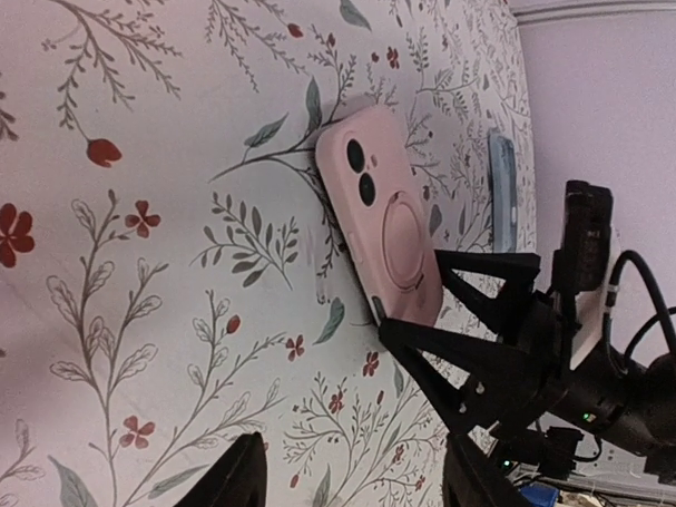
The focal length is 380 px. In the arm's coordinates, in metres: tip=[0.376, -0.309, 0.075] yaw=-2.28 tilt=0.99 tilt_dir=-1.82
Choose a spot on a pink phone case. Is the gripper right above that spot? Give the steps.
Pink phone case: pixel (380, 214)
Where the gripper would land: (207, 385)
Offset right in the picture ≈ 0.094 m
Offset up in the picture ≈ 0.069 m
Picture right, in the arm's axes = (cos(yaw), sin(yaw)) = (cos(-2.28), sin(-2.28)) = (-0.651, -0.759)
Picture up, in the arm's axes = (-sin(yaw), cos(yaw)) = (0.759, -0.651)
Move = offset right × picture right + offset up × picture up = 0.094 × (-0.651, -0.759) + 0.069 × (0.759, -0.651) = (-0.009, -0.116) m
New position = tip + move = (0.376, -0.309) + (-0.009, -0.116) = (0.367, -0.425) m
Distance to move = √((-0.009)² + (-0.116)²) = 0.116 m
Lined up (within 0.02 m)? 0.116 ≥ 0.02, so no
